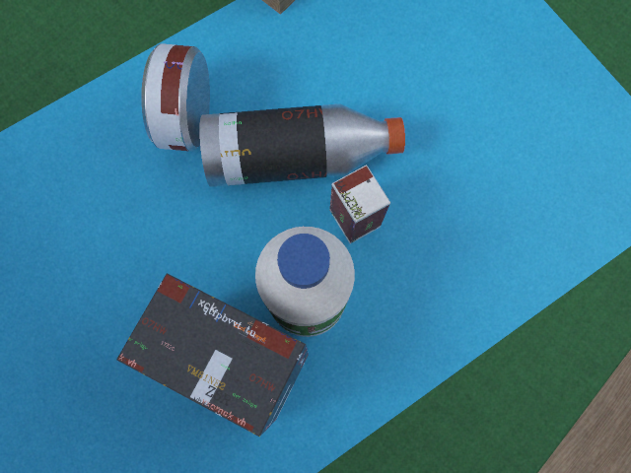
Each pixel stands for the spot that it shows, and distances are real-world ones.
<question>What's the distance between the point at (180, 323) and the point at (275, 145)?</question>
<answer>0.174 meters.</answer>
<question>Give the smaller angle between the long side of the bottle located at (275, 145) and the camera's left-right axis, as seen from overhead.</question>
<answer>5°.</answer>
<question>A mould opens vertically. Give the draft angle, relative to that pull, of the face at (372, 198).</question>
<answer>90°.</answer>
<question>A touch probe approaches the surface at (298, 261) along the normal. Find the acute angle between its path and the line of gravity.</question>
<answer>0°.</answer>
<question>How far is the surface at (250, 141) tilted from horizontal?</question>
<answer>15°.</answer>
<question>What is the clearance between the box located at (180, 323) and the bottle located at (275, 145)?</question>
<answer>0.095 meters.</answer>
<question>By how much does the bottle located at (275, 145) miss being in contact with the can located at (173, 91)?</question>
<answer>0.005 meters.</answer>
